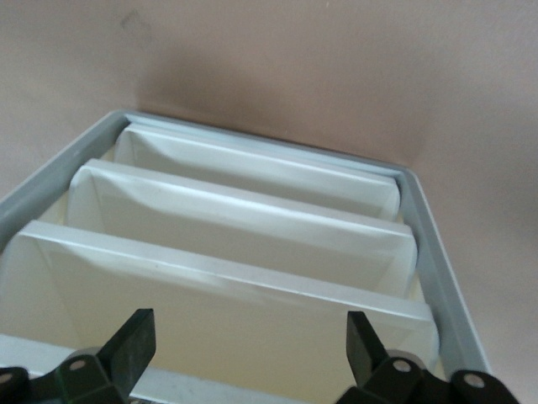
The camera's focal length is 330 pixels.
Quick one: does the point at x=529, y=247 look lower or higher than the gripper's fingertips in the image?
In the image, the point at x=529, y=247 appears higher than the gripper's fingertips.
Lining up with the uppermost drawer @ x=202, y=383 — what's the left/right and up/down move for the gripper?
Move the gripper 2.3 cm left and 2.2 cm down.
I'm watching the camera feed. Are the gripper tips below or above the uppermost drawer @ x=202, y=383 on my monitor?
The gripper tips appear above the uppermost drawer @ x=202, y=383 in the picture.
